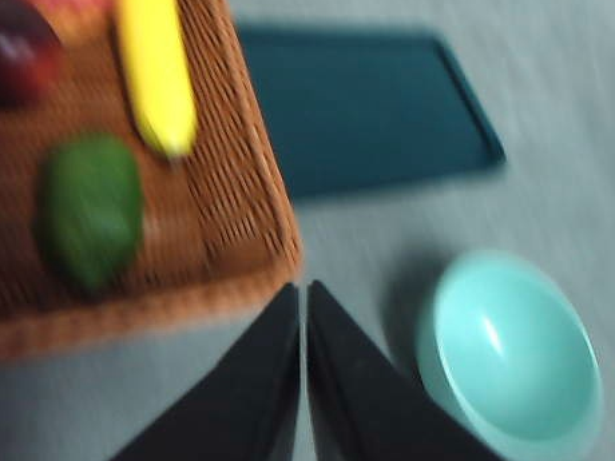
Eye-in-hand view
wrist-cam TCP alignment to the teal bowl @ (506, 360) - right 5 inches, down 8 inches
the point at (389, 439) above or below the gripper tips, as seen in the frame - below
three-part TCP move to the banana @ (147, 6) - left 4 inches, up 1 inch, forward 11 inches
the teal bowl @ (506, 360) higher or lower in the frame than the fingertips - lower
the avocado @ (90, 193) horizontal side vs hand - left
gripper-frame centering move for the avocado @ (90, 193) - left 4 inches, down 2 inches
